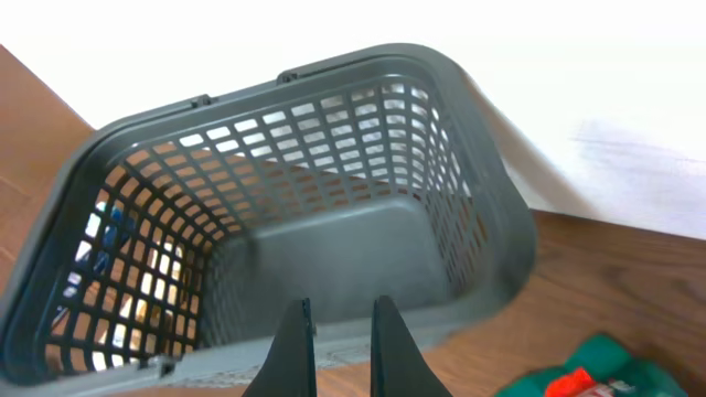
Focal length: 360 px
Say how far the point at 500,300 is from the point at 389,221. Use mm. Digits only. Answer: 337
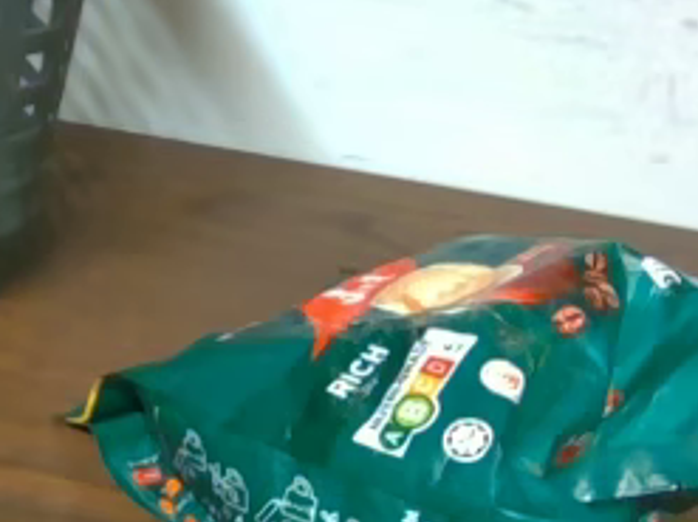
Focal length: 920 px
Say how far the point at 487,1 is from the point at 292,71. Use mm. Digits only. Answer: 124
